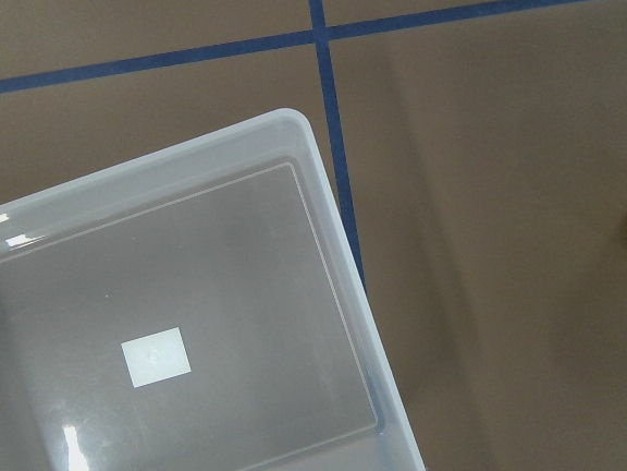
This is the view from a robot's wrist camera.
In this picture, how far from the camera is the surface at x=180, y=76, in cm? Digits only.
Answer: 37.7
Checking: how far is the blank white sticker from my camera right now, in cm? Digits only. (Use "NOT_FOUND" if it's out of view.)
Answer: 37.8
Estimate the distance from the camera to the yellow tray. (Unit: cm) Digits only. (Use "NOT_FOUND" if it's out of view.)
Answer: NOT_FOUND
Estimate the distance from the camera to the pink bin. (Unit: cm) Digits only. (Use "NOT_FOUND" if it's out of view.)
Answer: NOT_FOUND
